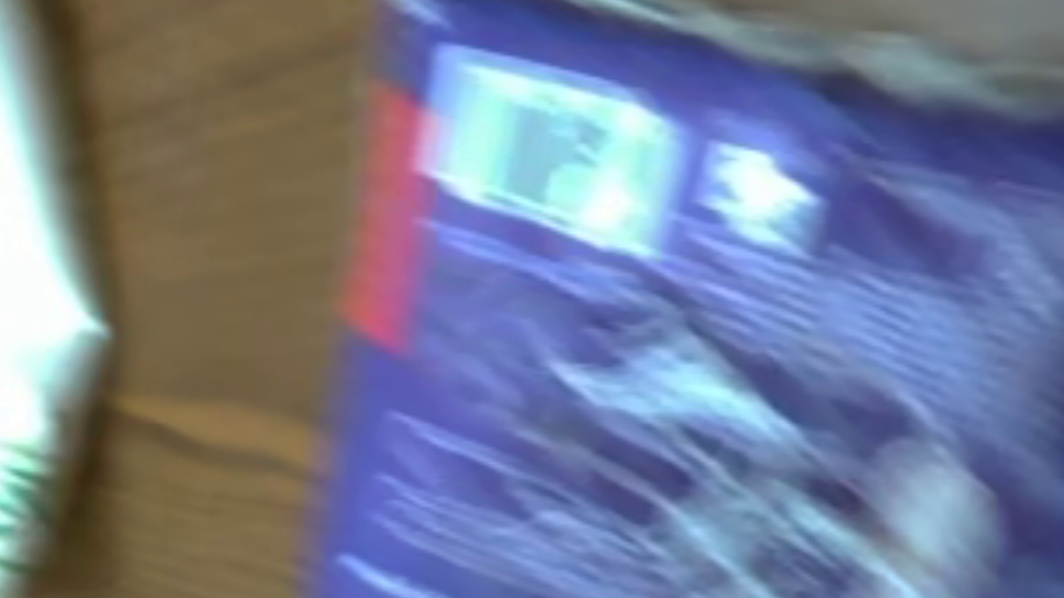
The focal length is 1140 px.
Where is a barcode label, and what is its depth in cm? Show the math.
Pixel: (551, 145)
Edges: (531, 218), (569, 76)
Apparent size = sqrt((569 - 531)**2 + (218 - 76)**2) = 147 px
Actual size ~ 2.0 cm
Depth = focal length * actual size / apparent size = 1140 * 2.0 / 147 = 15.5 cm
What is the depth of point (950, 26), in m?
0.177
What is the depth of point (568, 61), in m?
0.158
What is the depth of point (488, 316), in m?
0.170
